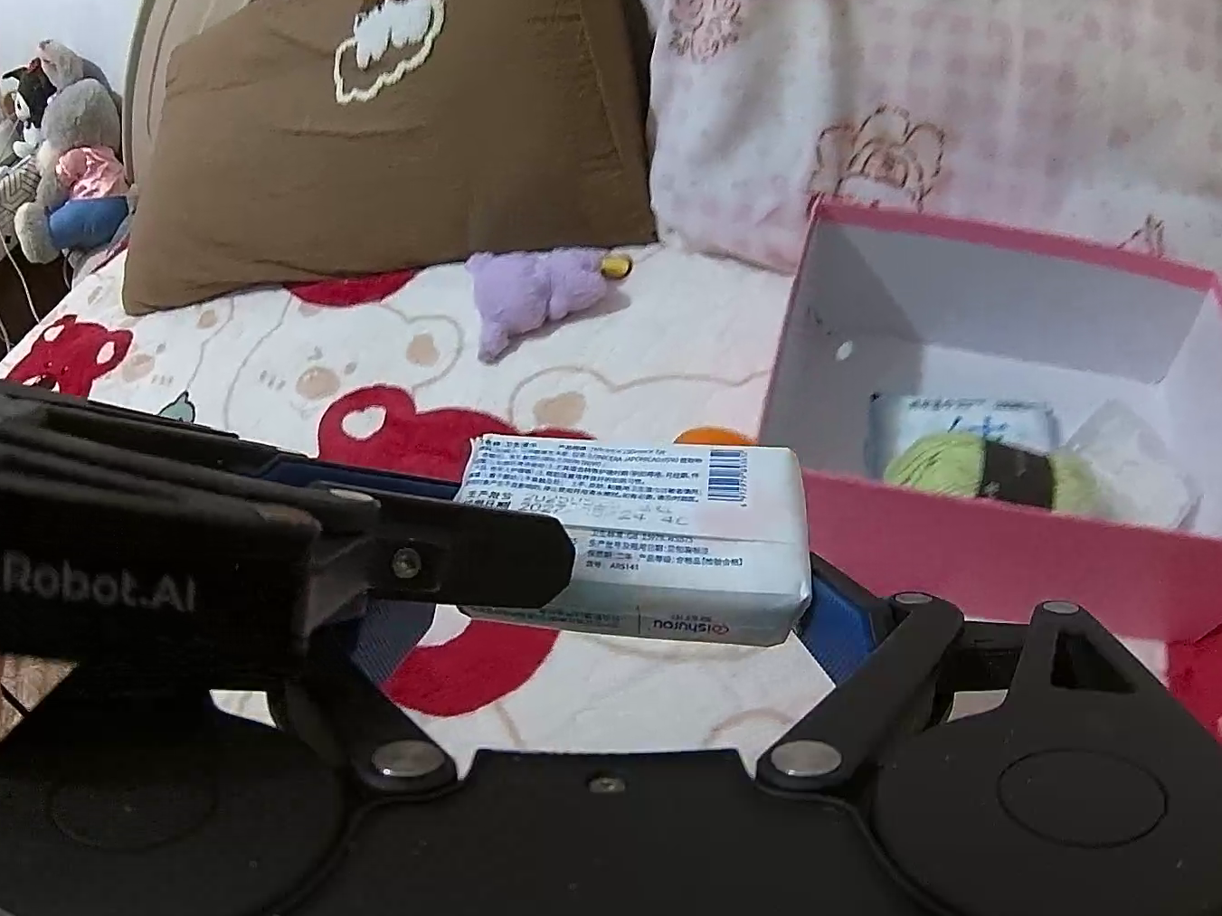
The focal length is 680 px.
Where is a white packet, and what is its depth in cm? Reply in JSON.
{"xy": [655, 546], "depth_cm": 12.0}
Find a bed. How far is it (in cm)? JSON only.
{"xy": [700, 347], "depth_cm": 46.4}
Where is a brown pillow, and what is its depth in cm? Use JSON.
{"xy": [393, 130], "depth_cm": 52.0}
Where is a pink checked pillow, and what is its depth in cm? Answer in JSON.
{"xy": [971, 40], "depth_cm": 34.1}
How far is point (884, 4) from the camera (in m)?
0.359
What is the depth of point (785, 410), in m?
0.341
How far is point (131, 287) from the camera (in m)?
0.640
